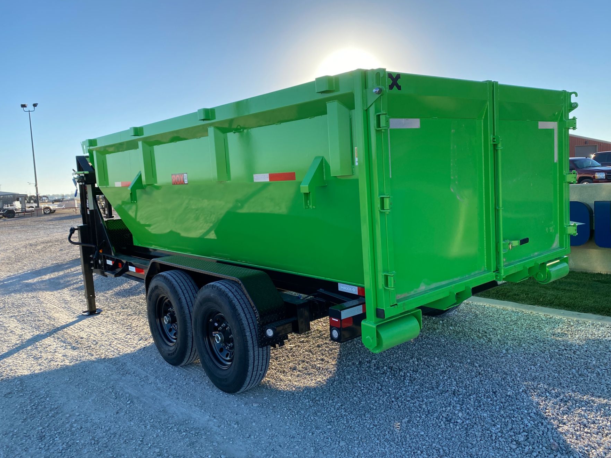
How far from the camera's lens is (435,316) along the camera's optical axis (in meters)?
5.64

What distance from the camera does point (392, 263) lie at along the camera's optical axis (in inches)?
135

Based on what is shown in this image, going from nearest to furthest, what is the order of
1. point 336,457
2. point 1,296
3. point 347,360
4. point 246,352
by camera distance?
point 336,457 → point 246,352 → point 347,360 → point 1,296

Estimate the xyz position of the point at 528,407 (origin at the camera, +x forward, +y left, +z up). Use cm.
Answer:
(373, -175, -140)

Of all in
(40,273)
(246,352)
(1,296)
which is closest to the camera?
(246,352)

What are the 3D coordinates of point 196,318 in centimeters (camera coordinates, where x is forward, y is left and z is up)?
(452, 102, -84)

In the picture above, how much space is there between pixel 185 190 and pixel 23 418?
264 cm

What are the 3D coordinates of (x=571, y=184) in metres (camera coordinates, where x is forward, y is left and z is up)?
(10.04, -5.65, 0.94)

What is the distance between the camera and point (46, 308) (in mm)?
7904

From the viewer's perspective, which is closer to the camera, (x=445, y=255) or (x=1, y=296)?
(x=445, y=255)

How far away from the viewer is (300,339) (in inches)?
216

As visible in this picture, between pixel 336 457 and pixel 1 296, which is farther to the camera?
pixel 1 296

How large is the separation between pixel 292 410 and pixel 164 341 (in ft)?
6.32

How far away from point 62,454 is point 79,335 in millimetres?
3085

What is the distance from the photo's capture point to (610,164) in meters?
19.6

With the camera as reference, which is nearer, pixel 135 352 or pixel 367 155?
pixel 367 155

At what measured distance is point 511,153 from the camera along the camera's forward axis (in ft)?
14.2

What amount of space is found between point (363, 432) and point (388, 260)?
4.33ft

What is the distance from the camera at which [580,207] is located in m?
7.55

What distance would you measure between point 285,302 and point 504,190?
7.16 ft

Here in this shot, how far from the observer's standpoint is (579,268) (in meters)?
7.83

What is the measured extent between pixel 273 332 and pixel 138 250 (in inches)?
174

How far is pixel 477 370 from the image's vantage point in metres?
4.44
